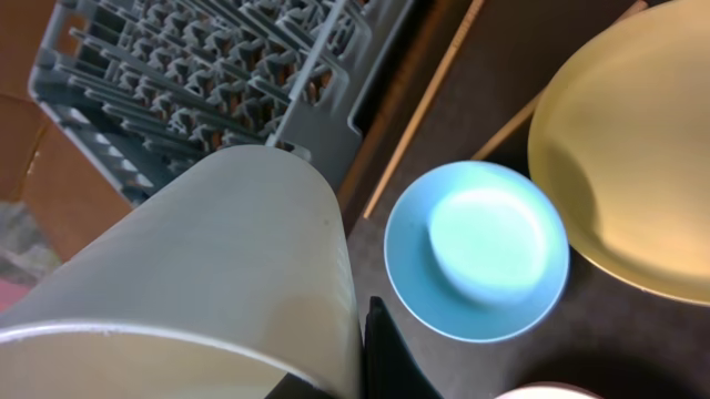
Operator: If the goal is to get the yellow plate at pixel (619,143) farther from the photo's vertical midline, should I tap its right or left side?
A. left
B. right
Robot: A.
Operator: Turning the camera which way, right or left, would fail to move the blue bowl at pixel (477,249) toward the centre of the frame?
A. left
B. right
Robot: A.
